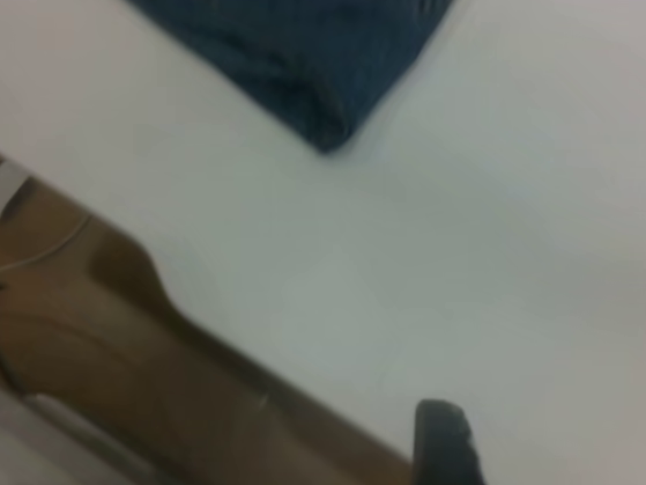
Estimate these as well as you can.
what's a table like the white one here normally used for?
It's used as a flat surface to put things on or work at.

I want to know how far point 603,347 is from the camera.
about 408 mm

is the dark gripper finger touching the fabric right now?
No, they're apart

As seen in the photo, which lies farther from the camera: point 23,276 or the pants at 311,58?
point 23,276

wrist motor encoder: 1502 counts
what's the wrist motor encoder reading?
The wrist motor encoder reads 1502 counts.

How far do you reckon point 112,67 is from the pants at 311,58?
about 129 mm

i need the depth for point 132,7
about 472 mm

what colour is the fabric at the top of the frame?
Dark blue

